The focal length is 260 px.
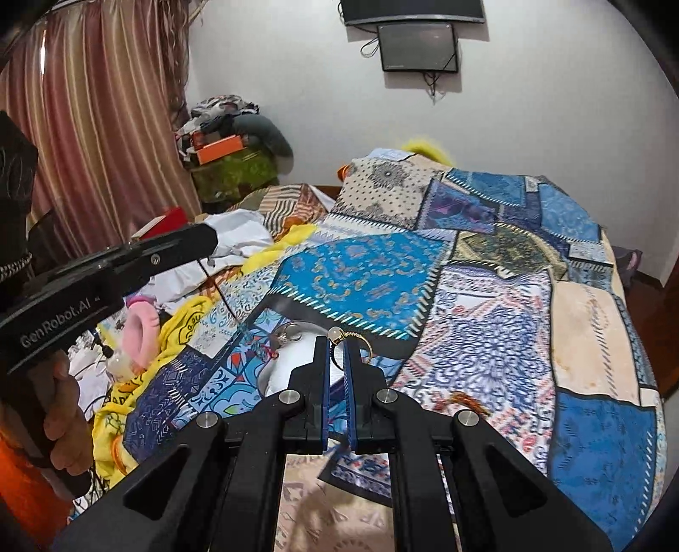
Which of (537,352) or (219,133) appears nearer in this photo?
(537,352)

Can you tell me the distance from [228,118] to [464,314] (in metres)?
1.664

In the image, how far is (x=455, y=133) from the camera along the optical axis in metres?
1.137

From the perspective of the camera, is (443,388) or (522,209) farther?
(522,209)

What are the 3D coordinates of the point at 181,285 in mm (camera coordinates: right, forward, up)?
(-441, 690, -13)

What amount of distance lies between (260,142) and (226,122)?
0.268 meters

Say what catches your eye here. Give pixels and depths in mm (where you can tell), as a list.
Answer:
- white cloth (238, 237): 862 mm
- orange box (221, 149): 1322 mm
- patchwork bedspread (488, 297): 290 mm
- gold ring (336, 335)
- white bowl (282, 365): 258 mm
- thin dark thread (221, 293)

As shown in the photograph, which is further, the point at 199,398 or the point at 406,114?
the point at 406,114

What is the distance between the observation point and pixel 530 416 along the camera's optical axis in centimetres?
15.0

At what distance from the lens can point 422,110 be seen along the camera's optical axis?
3.726ft

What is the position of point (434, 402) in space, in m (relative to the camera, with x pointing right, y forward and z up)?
(0.085, 0.187, -0.099)

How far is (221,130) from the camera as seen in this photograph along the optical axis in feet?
4.303

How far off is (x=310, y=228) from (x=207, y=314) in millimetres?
350

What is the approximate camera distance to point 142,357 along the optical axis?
0.528m

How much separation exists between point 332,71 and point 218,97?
77.2cm

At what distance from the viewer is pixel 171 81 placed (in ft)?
4.269

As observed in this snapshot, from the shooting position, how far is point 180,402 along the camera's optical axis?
0.252 m

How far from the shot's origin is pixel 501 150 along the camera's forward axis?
1.063 meters
